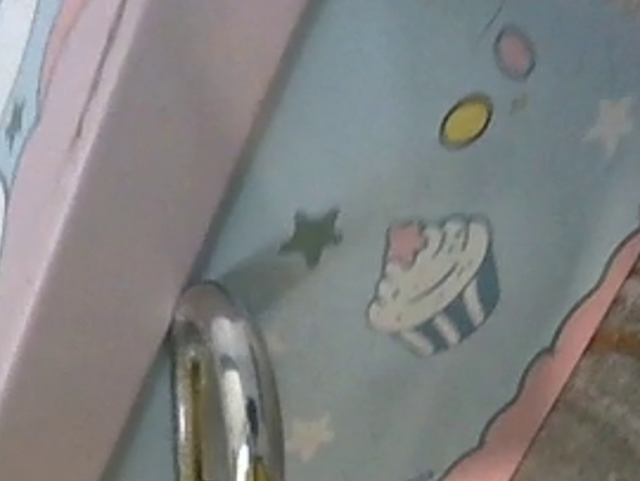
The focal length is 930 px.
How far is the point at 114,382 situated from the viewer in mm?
90

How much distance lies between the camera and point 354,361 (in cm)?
10.5

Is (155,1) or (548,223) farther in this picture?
(548,223)

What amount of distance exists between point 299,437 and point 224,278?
2.4 centimetres

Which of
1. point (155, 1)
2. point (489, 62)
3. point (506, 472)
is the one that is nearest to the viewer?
point (155, 1)

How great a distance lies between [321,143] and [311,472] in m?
0.040

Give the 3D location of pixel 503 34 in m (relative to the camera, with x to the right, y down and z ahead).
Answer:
(0.019, -0.021, 0.101)

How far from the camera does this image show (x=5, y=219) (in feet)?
0.304

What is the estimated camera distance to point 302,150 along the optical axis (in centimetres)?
9.3

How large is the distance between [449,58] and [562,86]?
1.6 cm

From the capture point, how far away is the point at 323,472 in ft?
0.360

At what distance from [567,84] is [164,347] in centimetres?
5.3

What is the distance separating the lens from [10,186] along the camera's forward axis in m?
0.094

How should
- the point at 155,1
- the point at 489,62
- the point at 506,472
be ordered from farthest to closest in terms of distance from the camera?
the point at 506,472 → the point at 489,62 → the point at 155,1

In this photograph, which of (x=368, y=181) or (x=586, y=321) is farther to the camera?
(x=586, y=321)

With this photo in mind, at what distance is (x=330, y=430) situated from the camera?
0.108 metres

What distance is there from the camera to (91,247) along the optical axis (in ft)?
0.272

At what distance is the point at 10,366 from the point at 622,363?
2.96 inches

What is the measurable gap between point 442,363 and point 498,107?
3.0 cm

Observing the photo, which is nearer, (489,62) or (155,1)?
(155,1)

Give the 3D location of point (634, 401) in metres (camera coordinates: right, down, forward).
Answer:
(0.039, 0.020, 0.116)

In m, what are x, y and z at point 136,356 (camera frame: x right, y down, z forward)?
(-0.018, 0.012, 0.090)

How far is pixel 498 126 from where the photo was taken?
0.341 ft
